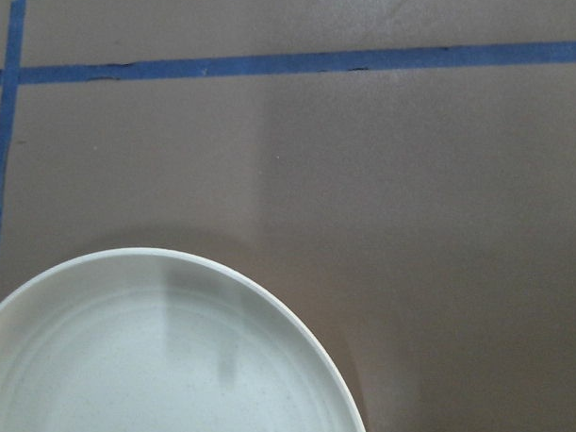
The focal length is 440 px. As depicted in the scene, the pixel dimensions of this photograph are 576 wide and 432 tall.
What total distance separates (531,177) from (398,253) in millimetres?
68

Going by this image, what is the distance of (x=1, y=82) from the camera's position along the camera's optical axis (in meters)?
0.242

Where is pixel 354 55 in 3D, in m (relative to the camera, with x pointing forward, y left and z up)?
(0.214, -0.033, 0.079)

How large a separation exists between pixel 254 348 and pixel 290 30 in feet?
0.513

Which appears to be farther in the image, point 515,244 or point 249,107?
point 249,107

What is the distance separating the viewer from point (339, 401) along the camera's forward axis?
18.0cm

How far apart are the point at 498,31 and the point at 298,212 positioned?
4.97 inches

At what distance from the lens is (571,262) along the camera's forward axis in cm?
18.9

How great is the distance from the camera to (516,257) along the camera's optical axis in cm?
19.3

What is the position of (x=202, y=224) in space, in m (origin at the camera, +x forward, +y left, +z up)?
(0.217, 0.043, -0.004)

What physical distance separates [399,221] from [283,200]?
0.056m

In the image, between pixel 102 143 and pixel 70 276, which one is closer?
pixel 70 276

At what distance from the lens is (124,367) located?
0.694 ft

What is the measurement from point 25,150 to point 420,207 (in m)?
0.209

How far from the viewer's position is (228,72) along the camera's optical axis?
0.223 metres

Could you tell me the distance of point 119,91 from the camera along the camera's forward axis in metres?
0.231

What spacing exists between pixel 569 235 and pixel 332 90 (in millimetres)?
126

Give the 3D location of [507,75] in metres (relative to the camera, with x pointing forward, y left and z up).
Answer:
(0.201, -0.101, 0.065)

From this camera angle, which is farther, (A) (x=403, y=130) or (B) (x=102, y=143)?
(B) (x=102, y=143)

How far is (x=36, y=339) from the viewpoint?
21.2 centimetres

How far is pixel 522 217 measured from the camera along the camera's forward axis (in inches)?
7.65
